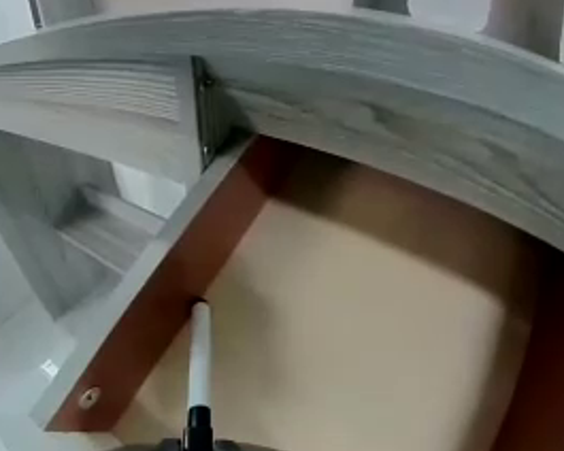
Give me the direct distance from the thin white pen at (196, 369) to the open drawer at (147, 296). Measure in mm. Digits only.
39

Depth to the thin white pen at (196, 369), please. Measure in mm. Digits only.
123

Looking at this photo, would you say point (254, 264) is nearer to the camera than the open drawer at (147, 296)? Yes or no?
No.

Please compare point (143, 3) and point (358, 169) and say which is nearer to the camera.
point (358, 169)

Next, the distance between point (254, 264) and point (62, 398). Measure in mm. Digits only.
122

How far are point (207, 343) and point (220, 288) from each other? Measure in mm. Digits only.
45

